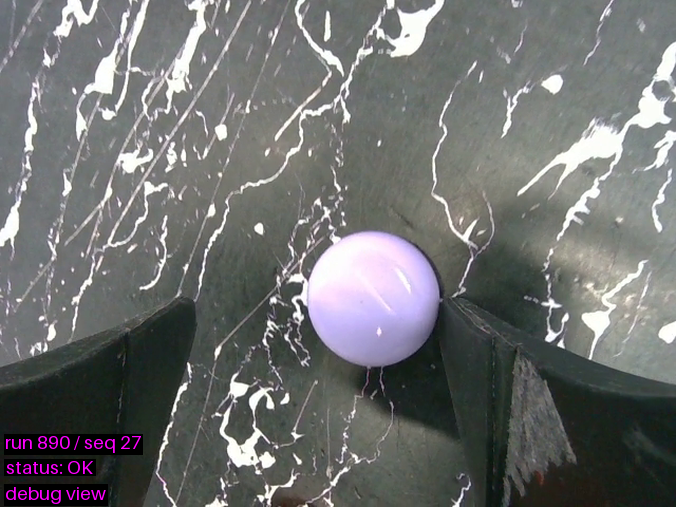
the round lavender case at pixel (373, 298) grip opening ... 0.049 m.
